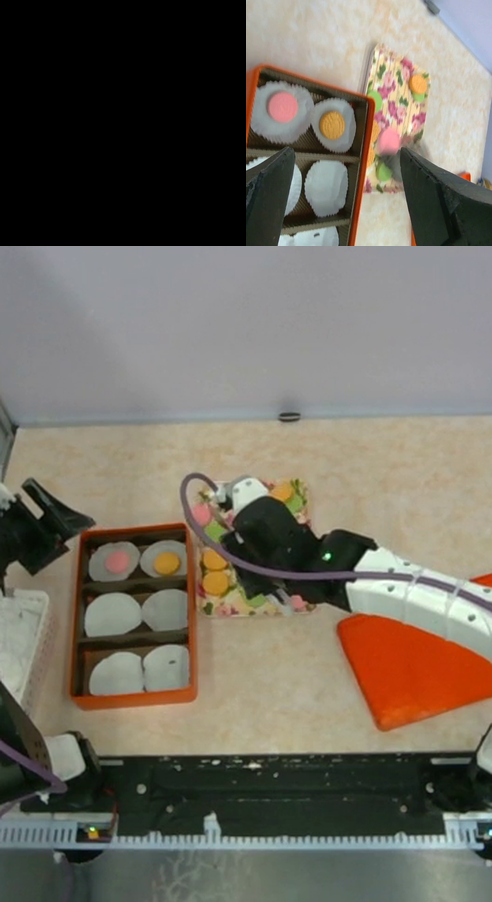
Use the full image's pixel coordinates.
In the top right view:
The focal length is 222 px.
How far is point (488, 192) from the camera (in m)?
0.08
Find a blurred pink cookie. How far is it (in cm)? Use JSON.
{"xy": [389, 140], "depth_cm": 48.5}
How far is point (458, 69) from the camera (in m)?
0.69
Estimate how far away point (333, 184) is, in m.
0.39
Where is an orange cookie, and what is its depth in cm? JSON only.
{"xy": [333, 124], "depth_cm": 37.4}
